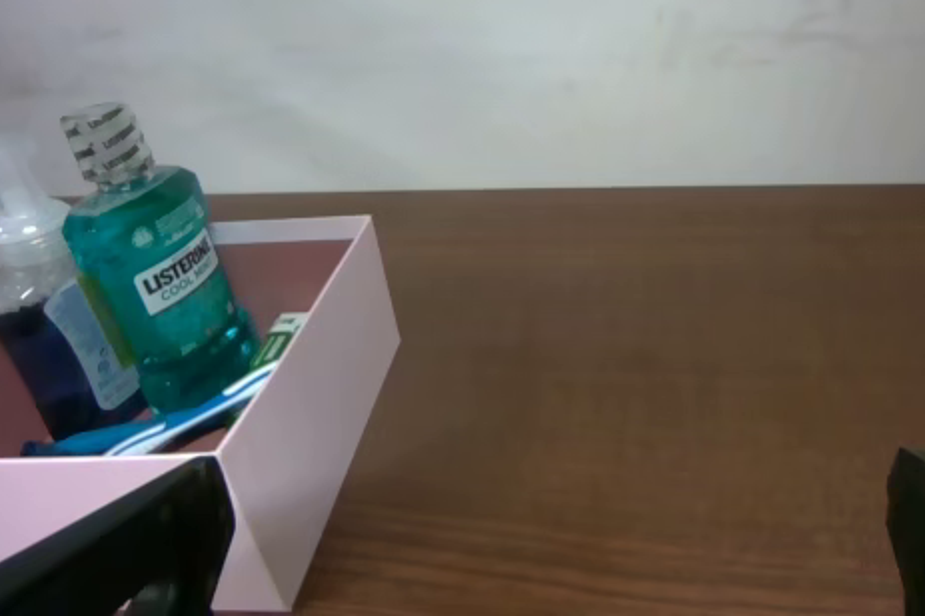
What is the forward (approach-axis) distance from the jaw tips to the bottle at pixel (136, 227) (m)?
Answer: 0.231 metres
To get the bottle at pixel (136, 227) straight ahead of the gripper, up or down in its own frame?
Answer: Down
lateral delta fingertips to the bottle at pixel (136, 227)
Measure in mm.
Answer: Left 208 millimetres
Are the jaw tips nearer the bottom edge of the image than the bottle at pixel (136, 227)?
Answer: Yes
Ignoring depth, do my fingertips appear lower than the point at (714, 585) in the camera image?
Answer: No
